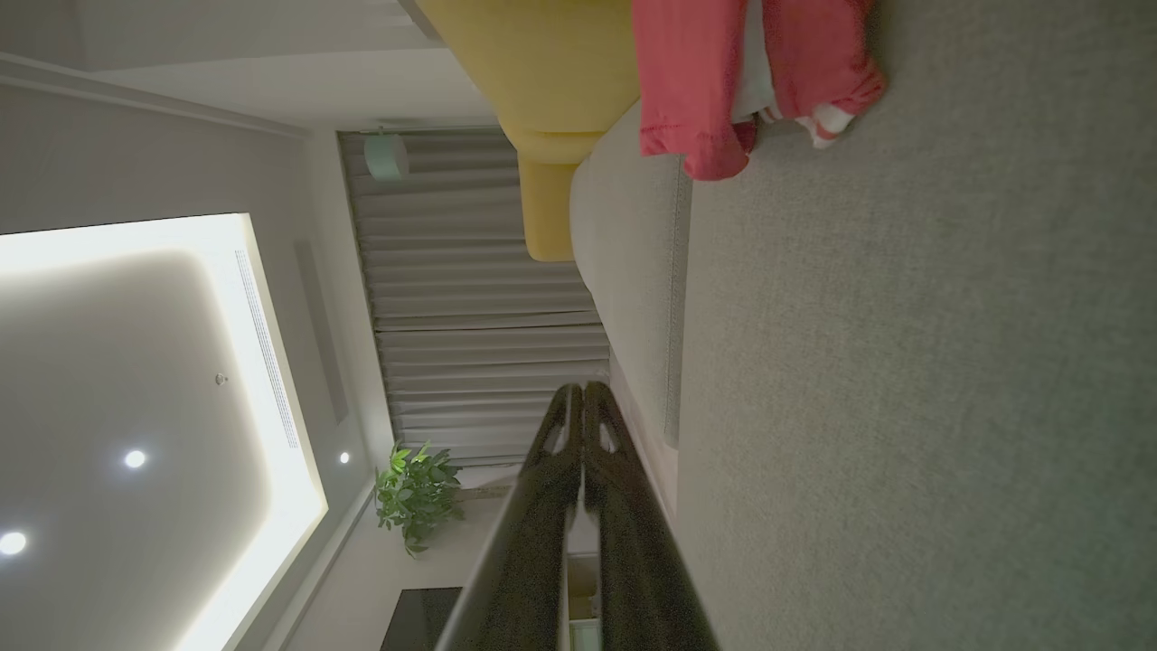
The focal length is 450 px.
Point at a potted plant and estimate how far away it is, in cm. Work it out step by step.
Position in the image: (416, 492)
Edge pixels: (414, 451), (423, 550)
Span in the image = sqrt((423 - 414)**2 + (550 - 451)**2) = 99 px
Physical span ~ 74.9 cm
Depth = focal length * physical span / span in the image = 450 * 74.9 / 99 = 340.5 cm
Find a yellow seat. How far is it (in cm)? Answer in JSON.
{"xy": [542, 63], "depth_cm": 65.4}
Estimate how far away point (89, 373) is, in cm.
182.9
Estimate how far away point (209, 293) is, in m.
2.512
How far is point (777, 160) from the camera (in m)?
0.210
